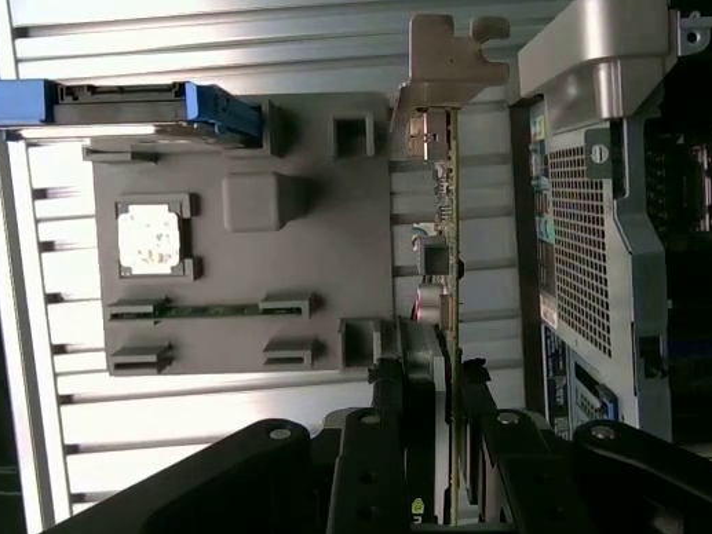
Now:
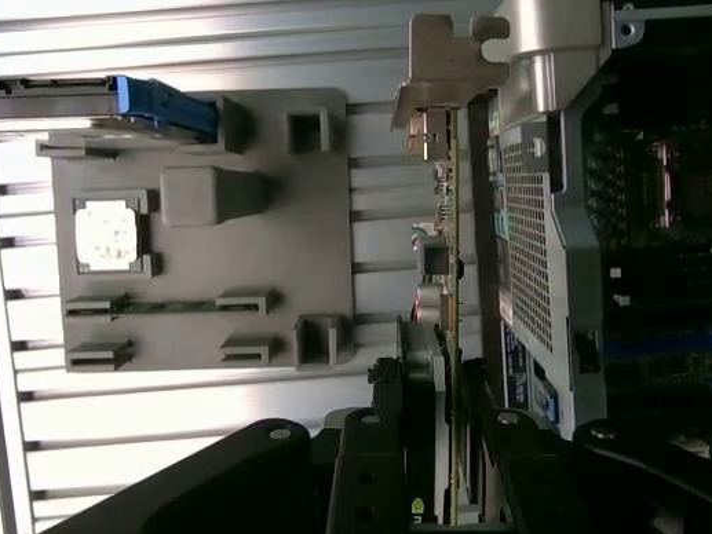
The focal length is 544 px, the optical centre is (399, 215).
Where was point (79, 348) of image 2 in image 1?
[121, 352]
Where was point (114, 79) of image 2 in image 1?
[181, 85]
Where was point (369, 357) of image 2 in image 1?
hidden
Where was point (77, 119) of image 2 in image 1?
[142, 125]
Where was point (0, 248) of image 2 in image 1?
[41, 252]
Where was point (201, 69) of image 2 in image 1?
[242, 73]
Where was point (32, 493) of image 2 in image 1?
[71, 496]
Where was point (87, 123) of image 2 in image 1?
[151, 129]
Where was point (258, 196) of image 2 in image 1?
[301, 200]
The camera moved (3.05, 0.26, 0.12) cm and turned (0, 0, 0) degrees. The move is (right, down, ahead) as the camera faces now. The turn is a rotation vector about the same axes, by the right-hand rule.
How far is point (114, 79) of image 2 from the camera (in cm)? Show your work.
Same point in image 1: (181, 85)
Lens distortion: small
With the camera's turn undone = (181, 85) rotated by (0, 0, 0) degrees = (181, 85)
Parallax in x = 181 - 114 = 67 px
Pixels from centre = 181 - 399 = -218 px
Depth = (focal length * move right - pixels from centre * move ahead) / parallax = (544 * 3.05 - (-218) * 0.12) / 67 = (1659.2 - (-26.16)) / 67 = 1685.36 / 67 = 25.2 cm
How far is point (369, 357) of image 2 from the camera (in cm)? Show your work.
Same point in image 1: hidden, so can't triangulate
Estimated depth: about 41.7 cm
